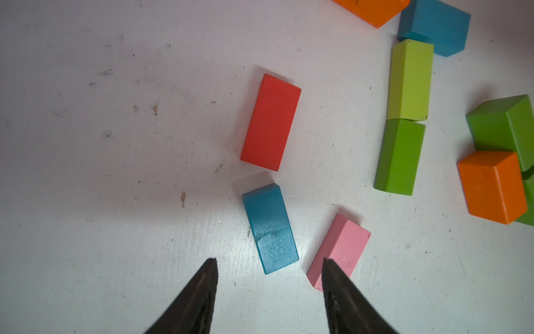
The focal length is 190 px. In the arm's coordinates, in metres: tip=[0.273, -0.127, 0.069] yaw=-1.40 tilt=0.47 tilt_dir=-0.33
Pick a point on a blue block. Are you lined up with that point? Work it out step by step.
Blue block: pixel (262, 201)
Spot straight below the gripper: (253, 232)
Offset right in the image ≈ 0.007 m
Offset up in the image ≈ 0.022 m
Image right, in the arm's axes = (cos(yaw), sin(yaw)) = (cos(-1.40), sin(-1.40)) = (0.170, -0.985)
Image up, in the arm's axes = (-sin(yaw), cos(yaw)) = (0.985, 0.170)
Move = offset right × image right + offset up × image up = 0.007 × (0.170, -0.985) + 0.022 × (0.985, 0.170) = (0.023, -0.003) m
New position = tip + move = (0.273, -0.127) + (0.023, -0.003) = (0.296, -0.130) m
Distance to move = √(0.023² + (-0.003)²) = 0.023 m
Lined up (within 0.02 m)? 0.023 ≥ 0.02, so no
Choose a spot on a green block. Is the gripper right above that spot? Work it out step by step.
Green block: pixel (403, 132)
Spot straight below the gripper: (253, 232)
Offset right in the image ≈ 0.129 m
Offset up in the image ≈ 0.071 m
Image right, in the arm's axes = (cos(yaw), sin(yaw)) = (cos(-1.40), sin(-1.40)) = (0.170, -0.985)
Image up, in the arm's axes = (-sin(yaw), cos(yaw)) = (0.985, 0.170)
Move = offset right × image right + offset up × image up = 0.129 × (0.170, -0.985) + 0.071 × (0.985, 0.170) = (0.092, -0.115) m
New position = tip + move = (0.273, -0.127) + (0.092, -0.115) = (0.365, -0.242) m
Distance to move = √(0.092² + (-0.115)²) = 0.147 m
Lined up (within 0.02 m)? 0.147 ≥ 0.02, so no
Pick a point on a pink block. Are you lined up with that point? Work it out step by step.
Pink block: pixel (345, 240)
Spot straight below the gripper: (253, 232)
Offset right in the image ≈ 0.077 m
Offset up in the image ≈ -0.013 m
Image right, in the arm's axes = (cos(yaw), sin(yaw)) = (cos(-1.40), sin(-1.40)) = (0.170, -0.985)
Image up, in the arm's axes = (-sin(yaw), cos(yaw)) = (0.985, 0.170)
Move = offset right × image right + offset up × image up = 0.077 × (0.170, -0.985) + (-0.013) × (0.985, 0.170) = (0.000, -0.078) m
New position = tip + move = (0.273, -0.127) + (0.000, -0.078) = (0.273, -0.205) m
Distance to move = √(0.000² + (-0.078)²) = 0.078 m
Lined up (within 0.02 m)? 0.078 ≥ 0.02, so no
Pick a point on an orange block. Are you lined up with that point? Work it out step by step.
Orange block: pixel (488, 175)
Spot straight below the gripper: (253, 232)
Offset right in the image ≈ 0.217 m
Offset up in the image ≈ 0.035 m
Image right, in the arm's axes = (cos(yaw), sin(yaw)) = (cos(-1.40), sin(-1.40)) = (0.170, -0.985)
Image up, in the arm's axes = (-sin(yaw), cos(yaw)) = (0.985, 0.170)
Move = offset right × image right + offset up × image up = 0.217 × (0.170, -0.985) + 0.035 × (0.985, 0.170) = (0.071, -0.208) m
New position = tip + move = (0.273, -0.127) + (0.071, -0.208) = (0.344, -0.335) m
Distance to move = √(0.071² + (-0.208)²) = 0.220 m
Lined up (within 0.02 m)? 0.220 ≥ 0.02, so no
